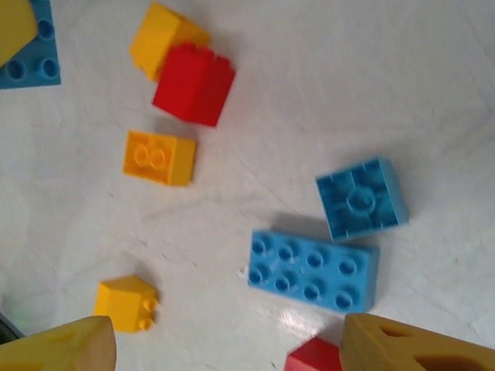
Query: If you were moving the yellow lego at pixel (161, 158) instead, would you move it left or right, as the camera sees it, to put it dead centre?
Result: Right
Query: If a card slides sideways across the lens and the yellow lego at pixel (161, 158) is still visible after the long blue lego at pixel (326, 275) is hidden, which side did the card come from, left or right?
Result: Right
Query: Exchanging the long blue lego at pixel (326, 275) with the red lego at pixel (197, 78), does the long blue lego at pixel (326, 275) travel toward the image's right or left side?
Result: Left
